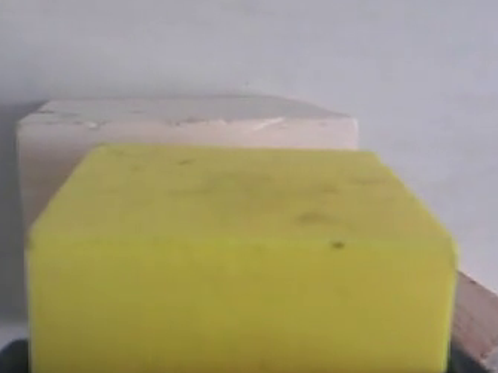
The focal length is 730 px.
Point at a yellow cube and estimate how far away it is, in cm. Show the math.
Location: (243, 308)
Edges: (33, 367), (443, 367)
Span in the image = 443 − 33 = 410 px
Physical span ≈ 5.7 cm
Depth = focal length × physical span ÷ span in the image = 730 × 5.7 ÷ 410 = 10.1 cm
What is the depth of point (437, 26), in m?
0.251
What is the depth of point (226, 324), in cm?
10.0
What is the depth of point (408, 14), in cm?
24.9
